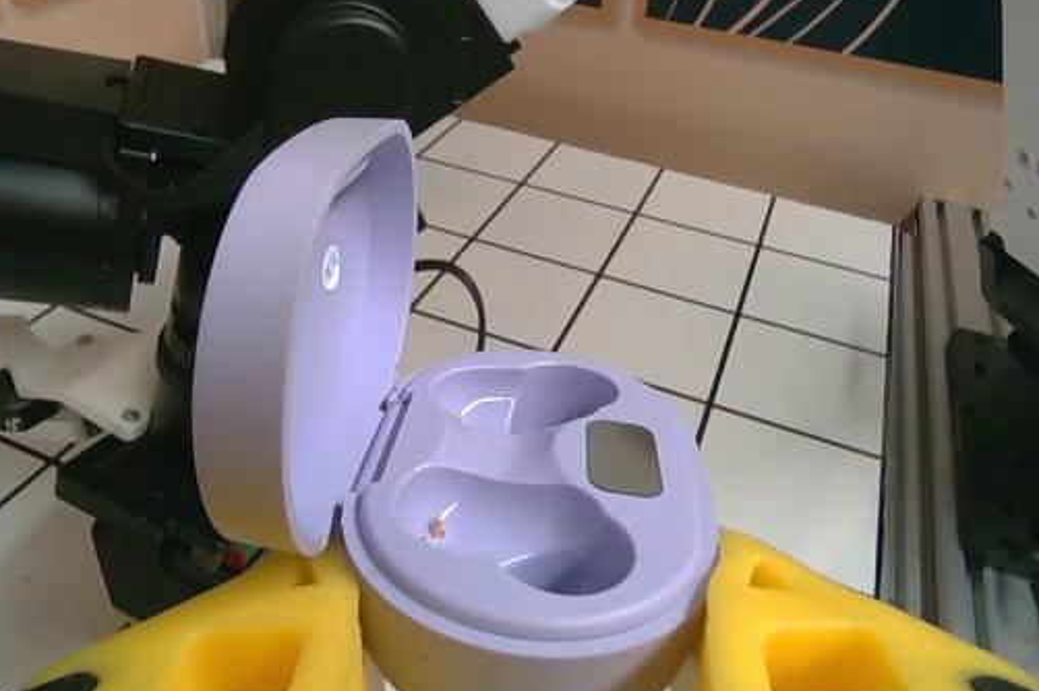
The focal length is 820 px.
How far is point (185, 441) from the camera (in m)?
0.269
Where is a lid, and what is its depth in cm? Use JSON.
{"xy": [315, 183], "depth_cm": 7.1}
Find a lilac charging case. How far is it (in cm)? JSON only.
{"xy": [518, 501], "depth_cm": 9.0}
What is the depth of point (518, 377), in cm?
11.7
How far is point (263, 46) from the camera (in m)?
0.199
